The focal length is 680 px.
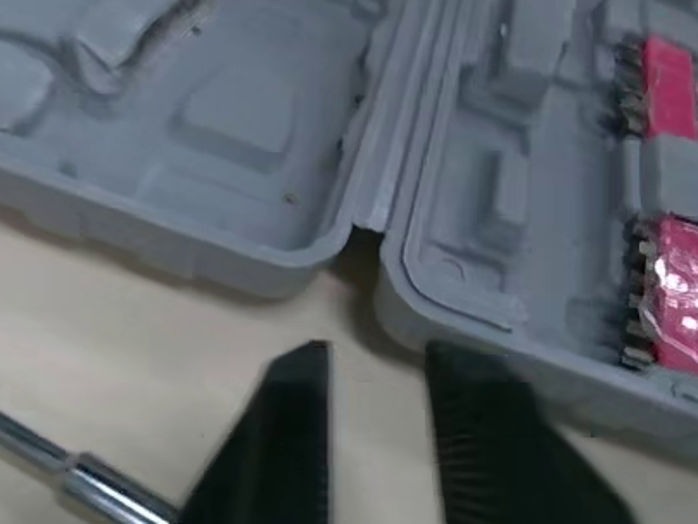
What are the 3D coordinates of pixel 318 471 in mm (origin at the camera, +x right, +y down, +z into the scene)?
(-3, 21, 67)

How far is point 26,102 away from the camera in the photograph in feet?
0.49

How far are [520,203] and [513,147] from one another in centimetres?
2.2

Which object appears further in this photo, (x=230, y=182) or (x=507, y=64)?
(x=507, y=64)

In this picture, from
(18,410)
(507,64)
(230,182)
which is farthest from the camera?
(507,64)

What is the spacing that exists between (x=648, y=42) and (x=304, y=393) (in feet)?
0.64

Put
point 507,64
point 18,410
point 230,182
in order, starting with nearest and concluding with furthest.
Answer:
point 18,410 < point 230,182 < point 507,64

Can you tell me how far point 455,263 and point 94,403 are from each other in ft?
0.28

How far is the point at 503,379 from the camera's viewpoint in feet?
0.28

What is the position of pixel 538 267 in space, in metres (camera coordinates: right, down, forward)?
(0.046, 0.002, 0.168)

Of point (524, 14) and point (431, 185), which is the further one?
point (524, 14)

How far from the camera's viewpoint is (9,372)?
0.425 ft

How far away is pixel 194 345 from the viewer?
14.4 cm

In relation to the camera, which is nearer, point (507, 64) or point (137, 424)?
point (137, 424)

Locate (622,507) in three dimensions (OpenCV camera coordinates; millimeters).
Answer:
(27, 24, 67)

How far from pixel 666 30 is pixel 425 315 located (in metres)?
0.16

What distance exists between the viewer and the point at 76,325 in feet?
0.46

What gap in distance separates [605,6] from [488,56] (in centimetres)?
5.8

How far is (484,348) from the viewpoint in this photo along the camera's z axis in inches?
5.49

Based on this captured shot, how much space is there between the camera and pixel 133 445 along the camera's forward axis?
0.419ft

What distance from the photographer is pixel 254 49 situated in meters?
0.19

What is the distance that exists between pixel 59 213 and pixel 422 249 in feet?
0.26

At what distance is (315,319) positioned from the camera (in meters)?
0.15
